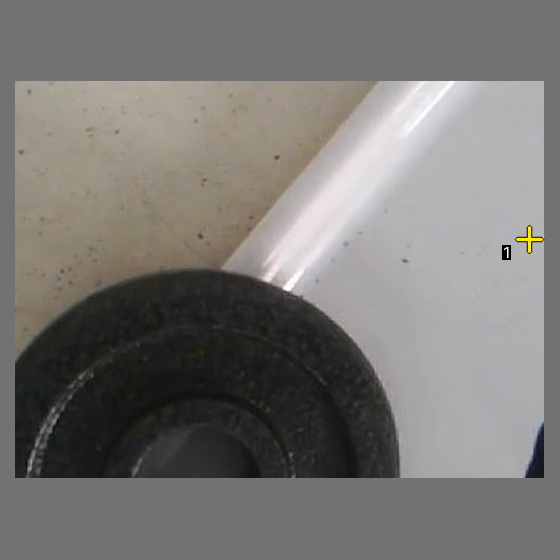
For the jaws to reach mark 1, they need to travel 7.8 cm right, 1.3 cm up and 7.6 cm forward.
